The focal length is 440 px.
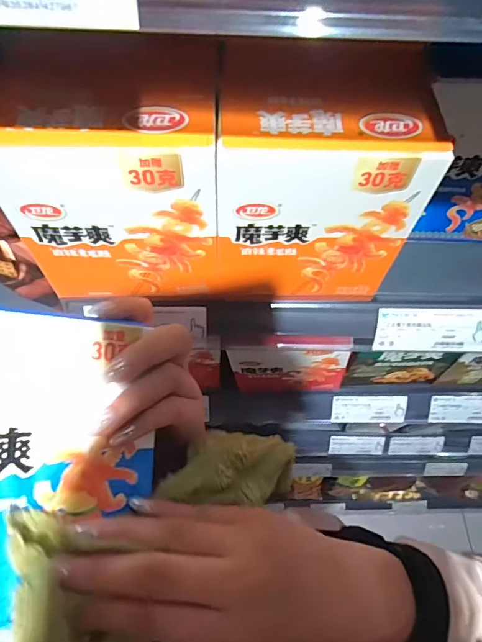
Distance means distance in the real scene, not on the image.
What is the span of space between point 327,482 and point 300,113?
106.4 centimetres

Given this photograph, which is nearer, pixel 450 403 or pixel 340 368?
pixel 340 368

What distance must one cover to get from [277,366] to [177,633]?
294 millimetres

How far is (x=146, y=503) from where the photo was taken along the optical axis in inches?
8.73

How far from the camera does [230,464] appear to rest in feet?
0.799

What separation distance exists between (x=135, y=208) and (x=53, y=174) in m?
0.045

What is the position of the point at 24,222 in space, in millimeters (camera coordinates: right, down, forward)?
(-127, -58, 257)

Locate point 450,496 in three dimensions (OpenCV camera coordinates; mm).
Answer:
(576, 484, 1209)

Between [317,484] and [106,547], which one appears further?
[317,484]

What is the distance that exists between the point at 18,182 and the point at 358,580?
0.898ft

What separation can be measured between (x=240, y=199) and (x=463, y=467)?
39.42 inches

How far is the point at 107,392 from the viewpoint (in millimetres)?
217

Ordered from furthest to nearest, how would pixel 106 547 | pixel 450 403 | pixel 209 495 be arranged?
pixel 450 403
pixel 209 495
pixel 106 547

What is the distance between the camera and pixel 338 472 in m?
0.987

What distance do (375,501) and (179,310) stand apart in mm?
1071

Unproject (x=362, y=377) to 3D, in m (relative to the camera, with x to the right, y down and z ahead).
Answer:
(0.150, 0.070, 0.543)

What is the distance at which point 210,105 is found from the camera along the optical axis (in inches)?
9.05

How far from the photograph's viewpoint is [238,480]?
0.794 ft

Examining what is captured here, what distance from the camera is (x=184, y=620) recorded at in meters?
0.188

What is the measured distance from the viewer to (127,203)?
24.6cm

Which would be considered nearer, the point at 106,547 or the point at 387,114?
the point at 106,547

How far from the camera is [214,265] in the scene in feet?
0.991

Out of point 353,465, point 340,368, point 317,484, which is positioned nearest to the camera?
point 340,368
